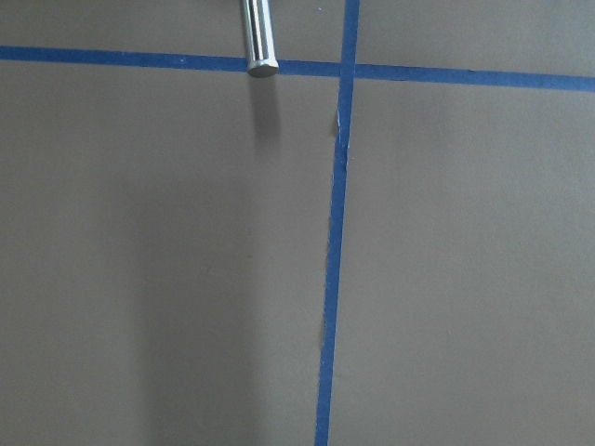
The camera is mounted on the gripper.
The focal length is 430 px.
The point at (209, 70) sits 12.2 in from the camera.
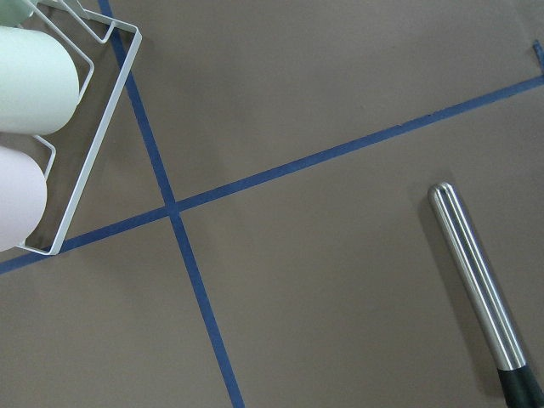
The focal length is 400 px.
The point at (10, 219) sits 10.0 in from the camera.
